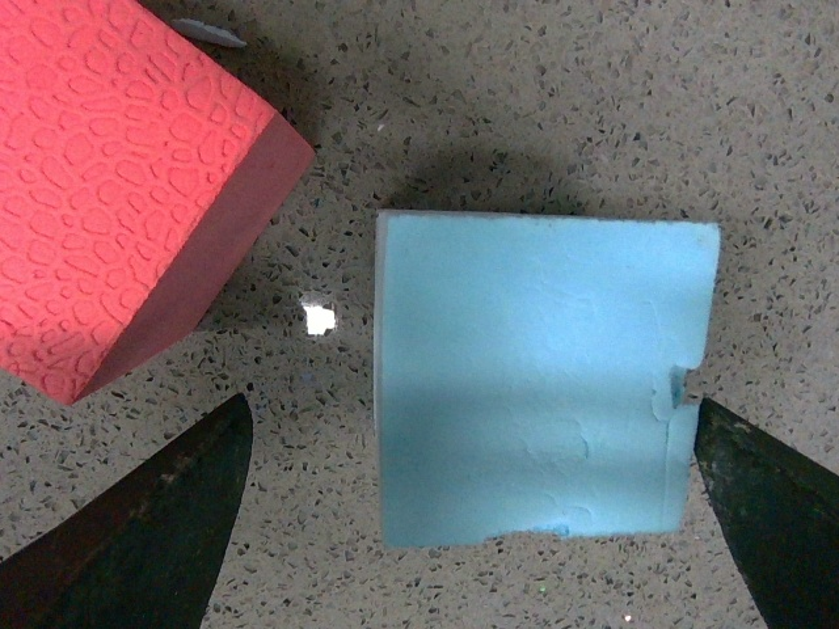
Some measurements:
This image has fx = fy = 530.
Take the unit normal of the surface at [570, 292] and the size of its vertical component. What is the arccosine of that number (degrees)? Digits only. 2
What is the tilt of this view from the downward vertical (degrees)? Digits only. 12
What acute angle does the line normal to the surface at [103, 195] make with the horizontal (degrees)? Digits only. 87
